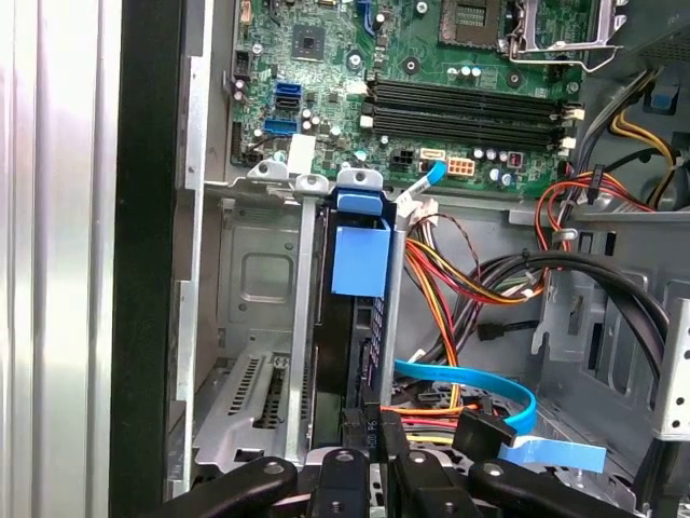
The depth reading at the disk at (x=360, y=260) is seventeen centimetres.
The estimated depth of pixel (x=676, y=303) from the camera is eighteen centimetres.
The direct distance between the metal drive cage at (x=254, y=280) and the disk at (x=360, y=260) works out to seventeen centimetres.
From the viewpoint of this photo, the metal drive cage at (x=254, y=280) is thirty-two centimetres away.
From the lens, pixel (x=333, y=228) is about seventeen centimetres away.
